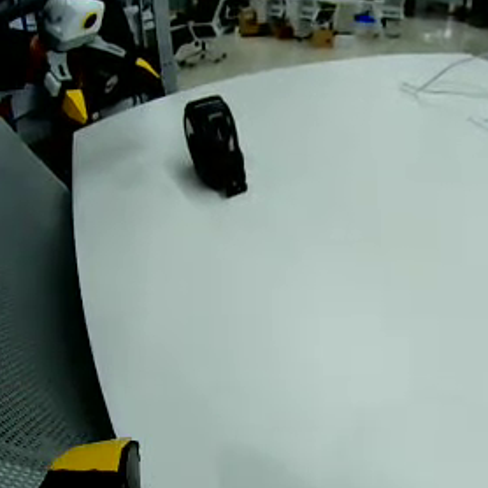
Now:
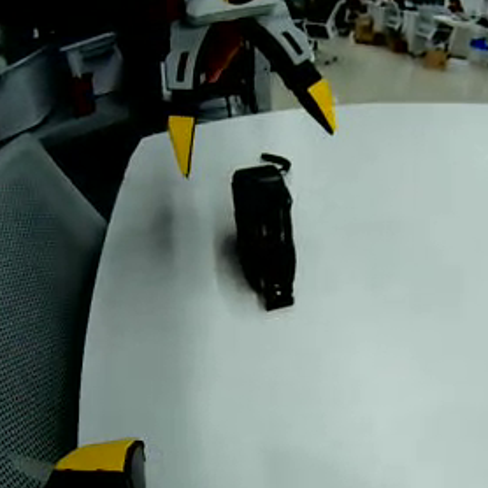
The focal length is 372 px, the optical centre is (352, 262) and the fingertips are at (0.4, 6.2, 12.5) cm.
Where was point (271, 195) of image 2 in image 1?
[219, 111]
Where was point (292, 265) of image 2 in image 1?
[242, 162]
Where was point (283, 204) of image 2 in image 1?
[229, 117]
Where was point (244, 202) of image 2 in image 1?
[198, 123]
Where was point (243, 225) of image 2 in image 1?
[197, 143]
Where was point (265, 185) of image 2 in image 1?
[214, 105]
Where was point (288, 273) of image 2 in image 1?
[240, 167]
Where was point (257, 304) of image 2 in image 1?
[218, 195]
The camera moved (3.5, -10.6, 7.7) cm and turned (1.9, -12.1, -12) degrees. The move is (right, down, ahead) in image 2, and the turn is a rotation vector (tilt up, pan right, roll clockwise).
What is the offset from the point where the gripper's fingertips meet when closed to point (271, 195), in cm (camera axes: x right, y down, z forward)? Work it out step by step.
Match in image 1: (219, 111)
Lens distortion: too large to triangulate
Depth ≈ 28.9 cm
Right of the camera ≈ -6.5 cm
Down from the camera ≈ -5.4 cm
From the fingertips = (right, down, depth) - fingertips = (-6.5, -5.4, 28.9) - (0.4, 6.2, 12.5) = (-6.9, -11.6, 16.4) cm
If I closed now, would that point be between the fingertips? no
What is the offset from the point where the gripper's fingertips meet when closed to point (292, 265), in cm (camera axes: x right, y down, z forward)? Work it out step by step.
Match in image 1: (242, 162)
Lens distortion: too large to triangulate
Depth ≈ 30.5 cm
Right of the camera = (x - centre x) × depth / focal length = (292 - 352) × 30.5 / 372 = -4.9 cm
Down from the camera = (y - centre y) × depth / focal length = (265 - 262) × 30.5 / 372 = 0.2 cm
From the fingertips = (right, down, depth) - fingertips = (-4.9, 0.2, 30.5) - (0.4, 6.2, 12.5) = (-5.3, -6.0, 18.0) cm
If I closed now, would that point be between the fingertips? no
